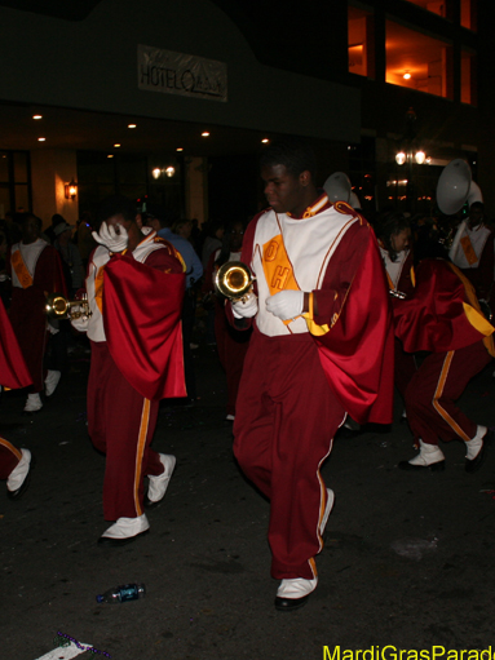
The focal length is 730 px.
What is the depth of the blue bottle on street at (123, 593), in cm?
373.0
